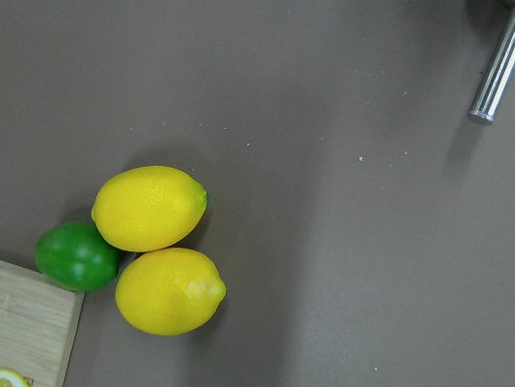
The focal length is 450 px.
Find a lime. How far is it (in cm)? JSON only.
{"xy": [77, 255], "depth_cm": 35.5}
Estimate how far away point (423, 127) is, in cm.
37.4
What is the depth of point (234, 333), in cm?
38.7
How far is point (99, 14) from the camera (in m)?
0.405
